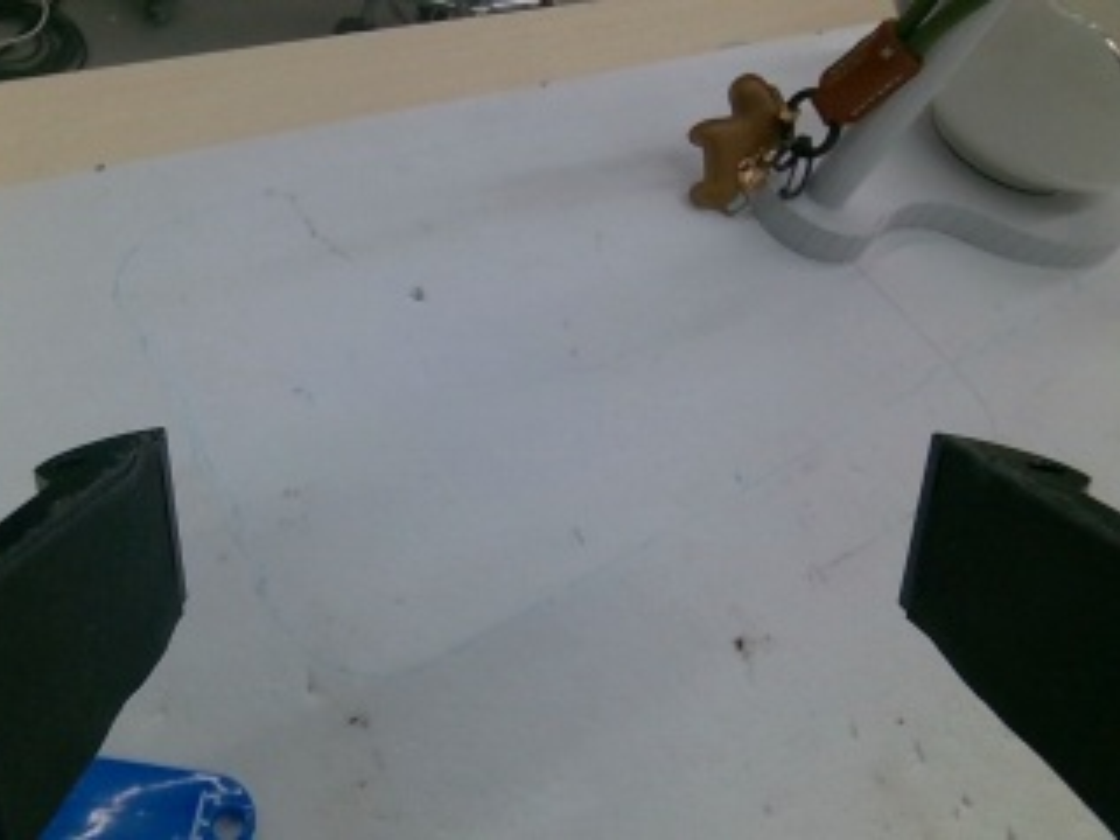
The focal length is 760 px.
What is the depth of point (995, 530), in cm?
8.0
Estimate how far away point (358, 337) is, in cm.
25.5
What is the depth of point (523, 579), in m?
0.222
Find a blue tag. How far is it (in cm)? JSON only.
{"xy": [134, 799], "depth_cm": 16.7}
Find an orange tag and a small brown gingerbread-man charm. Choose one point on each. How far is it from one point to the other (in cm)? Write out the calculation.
Orange tag: pixel (880, 61), depth: about 27.5 cm
Small brown gingerbread-man charm: pixel (740, 138), depth: about 31.9 cm
Difference in the image plane: about 3.8 cm
Depth difference = 31.9 - 27.5 = 4.4 cm
Straight-line distance = sqrt(difference in the image plane^2 + depth difference^2) = sqrt(3.8^2 + 4.4^2) = 5.8 cm
